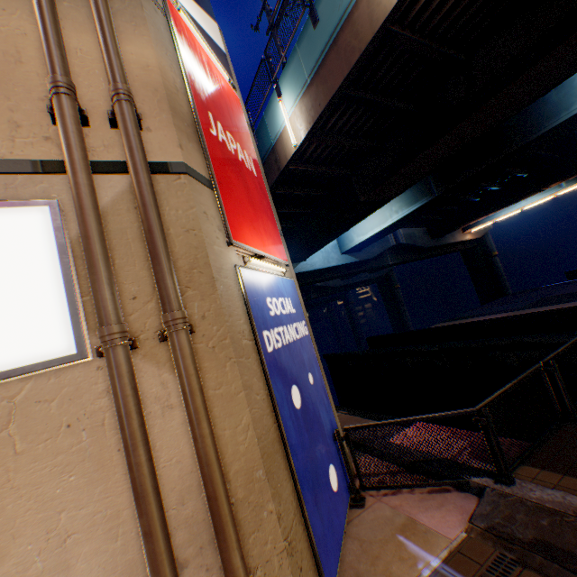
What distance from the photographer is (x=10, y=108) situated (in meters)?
2.95

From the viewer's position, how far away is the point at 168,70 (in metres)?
4.03

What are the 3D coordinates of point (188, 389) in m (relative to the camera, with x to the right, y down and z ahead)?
(-0.93, 0.94, 2.69)

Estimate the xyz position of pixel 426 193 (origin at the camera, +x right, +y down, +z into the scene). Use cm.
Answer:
(749, -515, 1562)

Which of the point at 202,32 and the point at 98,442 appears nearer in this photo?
the point at 98,442

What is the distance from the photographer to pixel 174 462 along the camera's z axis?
2.81m

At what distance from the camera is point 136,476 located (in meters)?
2.37

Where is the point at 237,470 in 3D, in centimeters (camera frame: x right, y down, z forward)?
(-54, 191, 303)

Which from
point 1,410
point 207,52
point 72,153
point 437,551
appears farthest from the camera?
point 207,52

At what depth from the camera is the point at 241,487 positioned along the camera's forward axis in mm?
3006

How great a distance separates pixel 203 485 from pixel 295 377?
2281mm

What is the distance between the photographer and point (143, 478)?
7.79 ft

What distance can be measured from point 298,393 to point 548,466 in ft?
13.7

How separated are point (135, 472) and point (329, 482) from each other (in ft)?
11.1

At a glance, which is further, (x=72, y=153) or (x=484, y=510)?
(x=484, y=510)

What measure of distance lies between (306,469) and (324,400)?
187 cm

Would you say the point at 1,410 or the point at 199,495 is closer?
the point at 1,410

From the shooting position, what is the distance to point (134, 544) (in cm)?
253

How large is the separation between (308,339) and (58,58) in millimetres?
5436

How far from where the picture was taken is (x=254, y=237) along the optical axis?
196 inches

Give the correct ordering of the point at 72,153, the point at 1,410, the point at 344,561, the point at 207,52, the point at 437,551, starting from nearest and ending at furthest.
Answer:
the point at 1,410 < the point at 72,153 < the point at 437,551 < the point at 344,561 < the point at 207,52

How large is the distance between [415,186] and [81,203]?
16.9m

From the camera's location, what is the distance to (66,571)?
7.60ft
